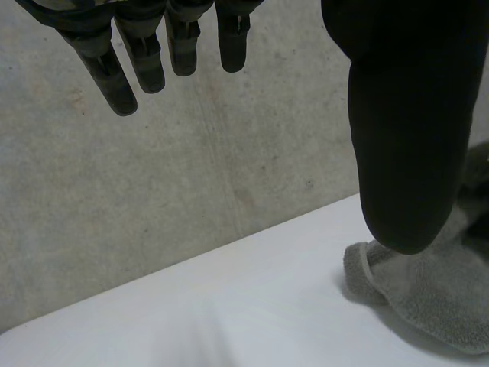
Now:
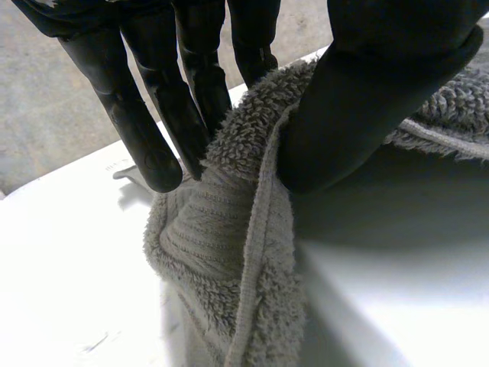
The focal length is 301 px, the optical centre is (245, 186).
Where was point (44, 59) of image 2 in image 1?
[64, 210]
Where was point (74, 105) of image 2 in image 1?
[82, 252]
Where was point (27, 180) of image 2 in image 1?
[12, 324]
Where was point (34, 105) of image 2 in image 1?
[43, 250]
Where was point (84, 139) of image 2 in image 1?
[84, 284]
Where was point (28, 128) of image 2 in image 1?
[31, 271]
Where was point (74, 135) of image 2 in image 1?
[75, 280]
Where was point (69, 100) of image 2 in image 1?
[78, 247]
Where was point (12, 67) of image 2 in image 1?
[32, 216]
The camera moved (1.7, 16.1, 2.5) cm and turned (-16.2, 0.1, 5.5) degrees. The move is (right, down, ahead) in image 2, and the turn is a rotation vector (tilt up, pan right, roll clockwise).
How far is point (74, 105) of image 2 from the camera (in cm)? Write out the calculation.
Same point in image 1: (82, 252)
Lens distortion: small
Without the rotation = (82, 252) rotated by (16.2, -0.1, -5.5) degrees = (89, 181)
Disparity in y = 181 - 105 = 76 px
Pixels from centre = 181 - 186 = -5 px
Depth = (focal length * move down - pixels from centre * move ahead) / disparity = (301 * 16.1 - (-5) * 2.5) / 76 = (4846.1 - (-12.5)) / 76 = 4858.6 / 76 = 63.9 cm
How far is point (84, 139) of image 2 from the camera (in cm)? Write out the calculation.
Same point in image 1: (84, 284)
Lens distortion: small
Without the rotation = (84, 284) rotated by (16.2, -0.1, -5.5) degrees = (98, 210)
Disparity in y = 210 - 139 = 71 px
Pixels from centre = 210 - 186 = 24 px
Depth = (focal length * move down - pixels from centre * move ahead) / disparity = (301 * 16.1 - 24 * 2.5) / 71 = (4846.1 - 60) / 71 = 4786.1 / 71 = 67.4 cm
